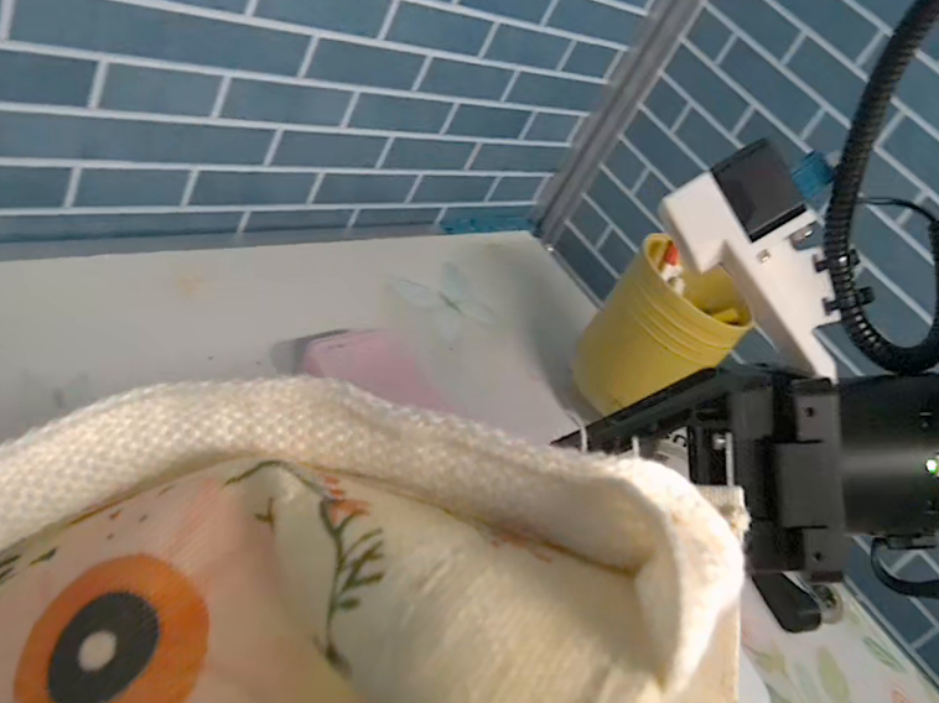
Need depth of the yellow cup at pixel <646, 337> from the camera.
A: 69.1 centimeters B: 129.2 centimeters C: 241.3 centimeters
A
